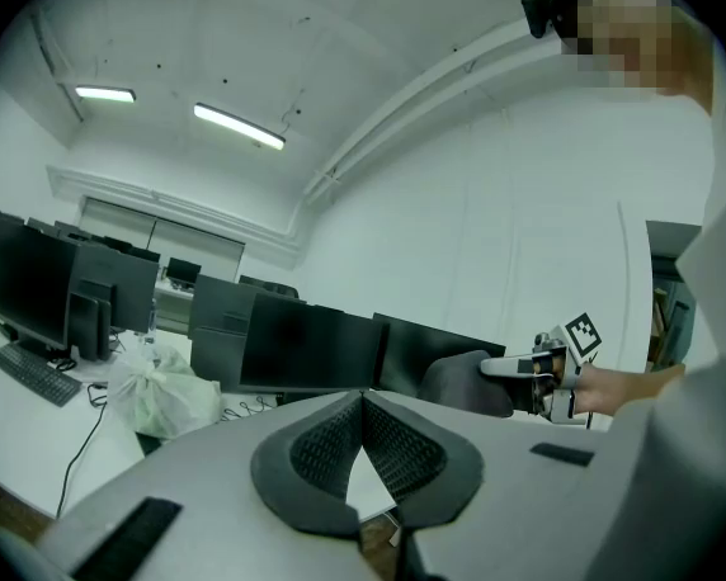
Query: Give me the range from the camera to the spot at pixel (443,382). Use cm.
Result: 23.8 cm.
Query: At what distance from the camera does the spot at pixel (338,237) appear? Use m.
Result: 2.424 m.
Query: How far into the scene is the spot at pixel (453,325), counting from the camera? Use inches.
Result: 36.5 in.
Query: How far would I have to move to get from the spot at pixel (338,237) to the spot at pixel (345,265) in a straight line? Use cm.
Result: 57.6 cm.
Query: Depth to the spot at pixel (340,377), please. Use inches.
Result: 28.5 in.
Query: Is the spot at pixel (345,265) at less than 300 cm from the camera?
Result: Yes.
